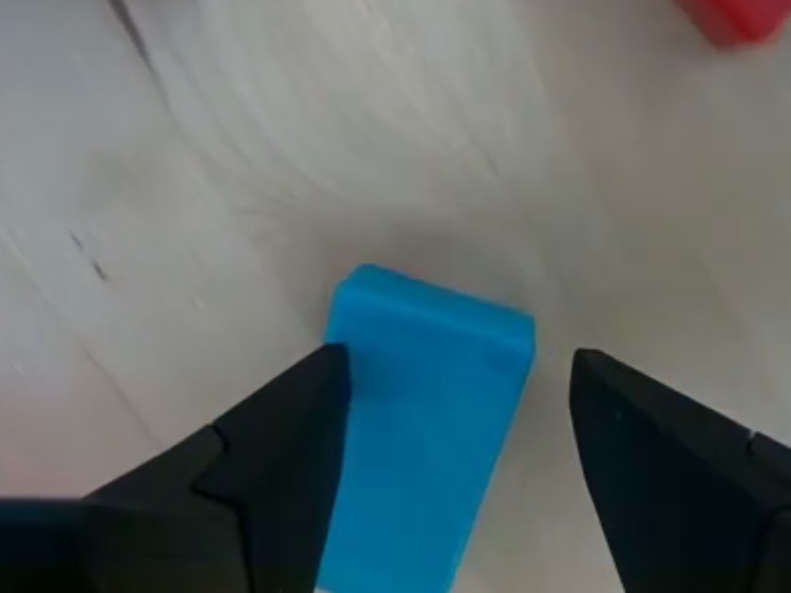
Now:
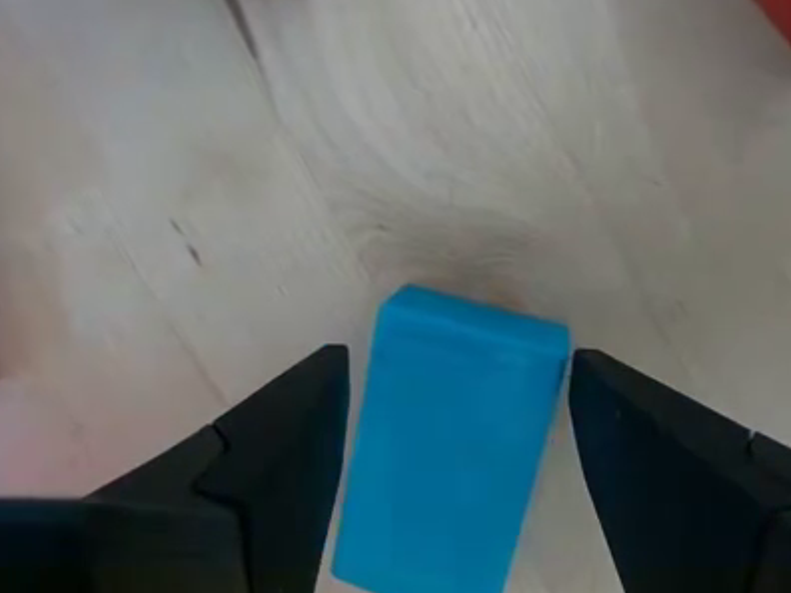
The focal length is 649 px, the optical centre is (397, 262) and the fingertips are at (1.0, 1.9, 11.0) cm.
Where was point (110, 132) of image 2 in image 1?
out of view
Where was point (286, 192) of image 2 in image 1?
[190, 199]
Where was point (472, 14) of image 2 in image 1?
[370, 6]
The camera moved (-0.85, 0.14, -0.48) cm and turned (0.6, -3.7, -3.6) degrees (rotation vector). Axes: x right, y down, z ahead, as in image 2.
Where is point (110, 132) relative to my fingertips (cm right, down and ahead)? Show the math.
Same point in image 1: out of view, so can't triangulate
Estimated depth ~ 14.3 cm
Right of the camera = (x - centre x) * depth / focal length = (110 - 397) * 14.3 / 649 = -6.3 cm
Down from the camera = (y - centre y) * depth / focal length = (132 - 262) * 14.3 / 649 = -2.9 cm
Offset = (right, down, depth) - fingertips = (-6.3, -2.9, 14.3) - (1.0, 1.9, 11.0) = (-7.3, -4.8, 3.3) cm
Between the fingers? no
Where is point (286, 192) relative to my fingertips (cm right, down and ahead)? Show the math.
Same point in image 1: (190, 199)
Lens distortion: small
Without the rotation = (190, 199) rotated by (-0.6, 3.7, 3.6) degrees = (240, 196)
Disparity in x = 240 - 286 = -46 px
Pixels from centre = 240 - 397 = -157 px
Depth = (focal length * move right - pixels from centre * move ahead) / disparity = (649 * (-0.85) - (-157) * (-0.48)) / (-46) = (-551.65 - 75.36) / (-46) = -627.01 / (-46) = 13.6 cm
Right of the camera = (x - centre x) * depth / focal length = (286 - 397) * 13.6 / 649 = -2.3 cm
Down from the camera = (y - centre y) * depth / focal length = (192 - 262) * 13.6 / 649 = -1.5 cm
Offset = (right, down, depth) - fingertips = (-2.3, -1.5, 13.6) - (1.0, 1.9, 11.0) = (-3.3, -3.4, 2.6) cm
Between the fingers? no
